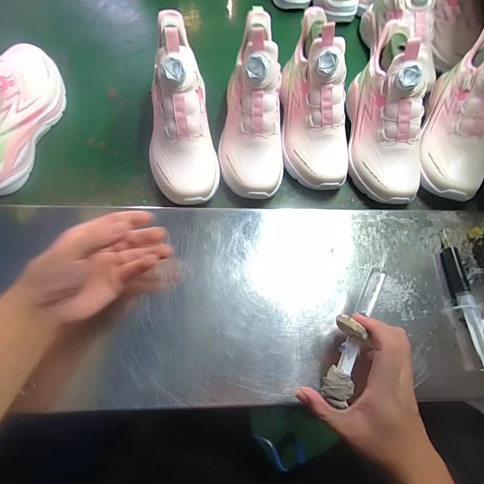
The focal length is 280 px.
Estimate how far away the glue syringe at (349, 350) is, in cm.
27.9
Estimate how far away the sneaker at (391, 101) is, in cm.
40.2
